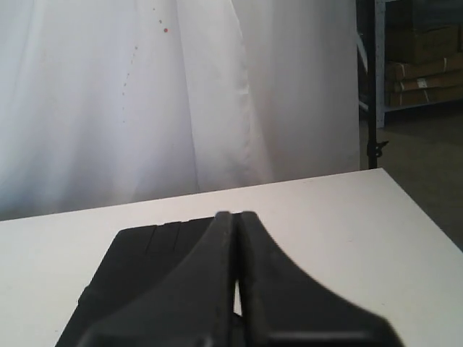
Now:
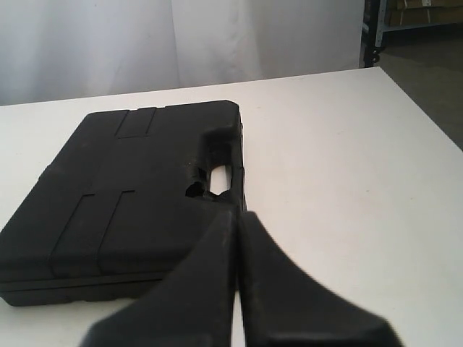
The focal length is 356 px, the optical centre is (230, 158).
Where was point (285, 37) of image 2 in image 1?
[292, 140]
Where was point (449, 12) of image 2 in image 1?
[446, 91]
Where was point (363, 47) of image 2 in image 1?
[365, 143]
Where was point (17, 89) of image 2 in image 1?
[50, 198]
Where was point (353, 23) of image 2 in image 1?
[352, 125]
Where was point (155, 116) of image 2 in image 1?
[180, 231]
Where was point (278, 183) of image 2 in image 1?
hidden
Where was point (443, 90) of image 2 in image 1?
[451, 166]
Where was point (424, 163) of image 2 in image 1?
[431, 271]
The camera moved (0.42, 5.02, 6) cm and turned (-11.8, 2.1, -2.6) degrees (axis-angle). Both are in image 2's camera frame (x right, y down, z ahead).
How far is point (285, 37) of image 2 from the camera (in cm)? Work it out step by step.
Match in image 1: (292, 140)
Lens distortion: small
With the camera's turn undone = (292, 140) rotated by (11.8, -2.1, 2.6) degrees = (283, 68)
Shift in y = 68 - 37 = 31 px
Pixels from centre = 68 - 158 = -90 px
Depth = (focal length · move down - pixels from centre · move ahead) / shift = (356 · 5.02 - (-90) · 6) / 31 = (1787.12 - (-540)) / 31 = 2327.12 / 31 = 75.1 cm
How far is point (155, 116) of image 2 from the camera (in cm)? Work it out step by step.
Match in image 1: (180, 231)
Lens distortion: small
With the camera's turn undone = (180, 231) rotated by (11.8, -2.1, 2.6) degrees = (166, 154)
Shift in y = 154 - 116 = 38 px
Pixels from centre = 154 - 158 = -4 px
Depth = (focal length · move down - pixels from centre · move ahead) / shift = (356 · 5.02 - (-4) · 6) / 38 = (1787.12 - (-24)) / 38 = 1811.12 / 38 = 47.7 cm
